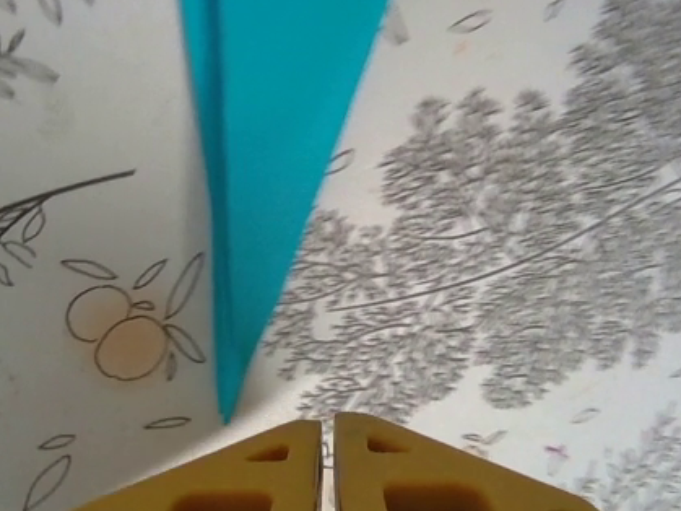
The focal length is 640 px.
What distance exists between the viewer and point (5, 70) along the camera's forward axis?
0.072 meters

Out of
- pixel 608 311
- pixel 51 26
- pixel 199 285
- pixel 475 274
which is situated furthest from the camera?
pixel 608 311

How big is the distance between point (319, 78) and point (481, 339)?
0.063m

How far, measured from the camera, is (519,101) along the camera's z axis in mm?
115

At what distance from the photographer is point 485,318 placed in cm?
12.7

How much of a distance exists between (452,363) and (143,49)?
0.081m

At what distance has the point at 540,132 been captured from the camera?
120 millimetres

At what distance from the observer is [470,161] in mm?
113

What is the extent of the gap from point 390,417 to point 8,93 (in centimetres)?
8.4

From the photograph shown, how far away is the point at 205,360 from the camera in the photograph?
0.098 meters

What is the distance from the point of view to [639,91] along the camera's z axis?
0.131 m

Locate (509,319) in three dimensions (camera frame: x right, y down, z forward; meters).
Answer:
(0.034, 0.013, 0.130)

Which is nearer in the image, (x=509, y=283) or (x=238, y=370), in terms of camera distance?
(x=238, y=370)

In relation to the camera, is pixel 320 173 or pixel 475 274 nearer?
pixel 320 173

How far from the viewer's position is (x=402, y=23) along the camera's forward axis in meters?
0.098

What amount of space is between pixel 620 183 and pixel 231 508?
0.104 m

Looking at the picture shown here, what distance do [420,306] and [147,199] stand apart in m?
0.054

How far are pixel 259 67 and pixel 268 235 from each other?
25mm

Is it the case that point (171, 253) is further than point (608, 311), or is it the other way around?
point (608, 311)

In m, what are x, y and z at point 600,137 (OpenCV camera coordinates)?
(0.052, -0.024, 0.129)

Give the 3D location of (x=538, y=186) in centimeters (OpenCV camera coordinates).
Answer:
(3.8, -1.3, 12.4)

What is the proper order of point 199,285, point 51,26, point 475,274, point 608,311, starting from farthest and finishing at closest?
point 608,311, point 475,274, point 199,285, point 51,26

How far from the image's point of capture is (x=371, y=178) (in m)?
0.103
